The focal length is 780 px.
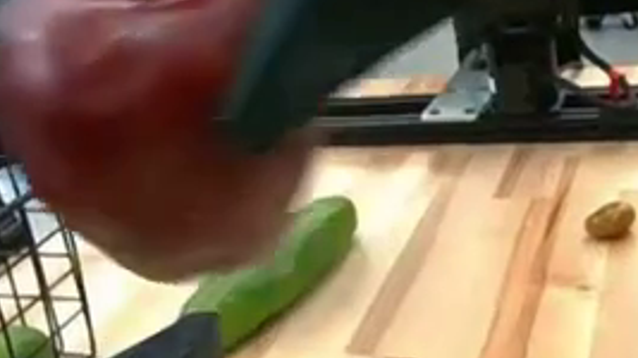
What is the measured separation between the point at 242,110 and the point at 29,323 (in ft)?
1.43

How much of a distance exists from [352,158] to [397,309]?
24.0 cm

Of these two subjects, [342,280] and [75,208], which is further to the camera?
[342,280]

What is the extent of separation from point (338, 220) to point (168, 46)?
0.37 meters

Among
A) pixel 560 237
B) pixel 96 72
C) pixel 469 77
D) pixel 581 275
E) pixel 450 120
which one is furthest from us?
pixel 469 77

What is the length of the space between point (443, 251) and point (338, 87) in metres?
0.35

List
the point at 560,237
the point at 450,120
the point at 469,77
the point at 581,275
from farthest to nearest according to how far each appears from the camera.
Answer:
the point at 469,77
the point at 450,120
the point at 560,237
the point at 581,275

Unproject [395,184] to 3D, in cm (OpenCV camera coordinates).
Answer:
(6.1, 0.5, 60.5)

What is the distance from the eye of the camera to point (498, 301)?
0.43m

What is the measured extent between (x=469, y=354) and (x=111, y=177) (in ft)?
0.94

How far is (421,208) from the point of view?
1.825 ft

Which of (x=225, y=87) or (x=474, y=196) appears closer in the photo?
(x=225, y=87)

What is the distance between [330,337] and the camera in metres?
0.44

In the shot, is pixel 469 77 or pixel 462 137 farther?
pixel 469 77

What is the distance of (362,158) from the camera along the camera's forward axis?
664 mm

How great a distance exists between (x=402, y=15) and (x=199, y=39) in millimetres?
47

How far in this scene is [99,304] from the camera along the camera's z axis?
532 millimetres

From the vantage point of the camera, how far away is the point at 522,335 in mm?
401

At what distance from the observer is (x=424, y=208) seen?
1.825ft

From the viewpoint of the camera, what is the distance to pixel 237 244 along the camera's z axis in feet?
0.55

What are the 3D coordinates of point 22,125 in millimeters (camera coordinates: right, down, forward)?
(-56, -10, 153)

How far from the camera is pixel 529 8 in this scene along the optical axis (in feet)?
1.95

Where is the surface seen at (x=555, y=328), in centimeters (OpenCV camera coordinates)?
(12.6, 7.9, 39.9)
